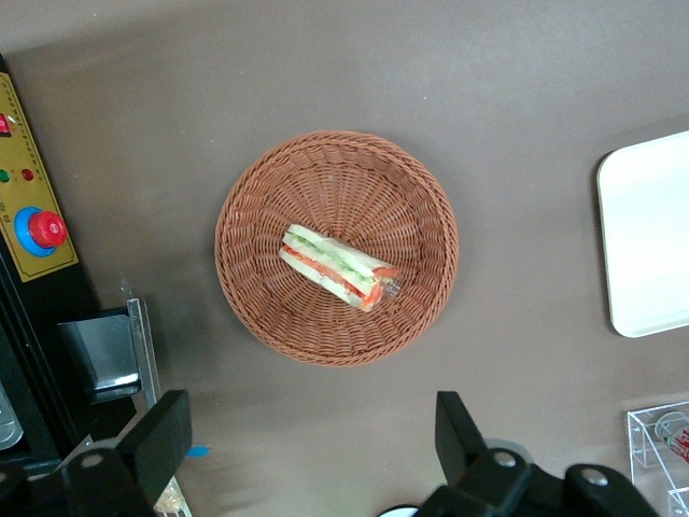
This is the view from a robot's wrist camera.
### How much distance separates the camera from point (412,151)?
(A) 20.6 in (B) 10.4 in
(A)

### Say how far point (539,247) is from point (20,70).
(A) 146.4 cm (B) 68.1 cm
(B)

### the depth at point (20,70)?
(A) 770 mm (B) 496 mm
(B)

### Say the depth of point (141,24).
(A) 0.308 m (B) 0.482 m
(B)

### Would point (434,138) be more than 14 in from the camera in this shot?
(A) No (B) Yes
(B)

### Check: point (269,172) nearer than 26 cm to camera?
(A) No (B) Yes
(A)

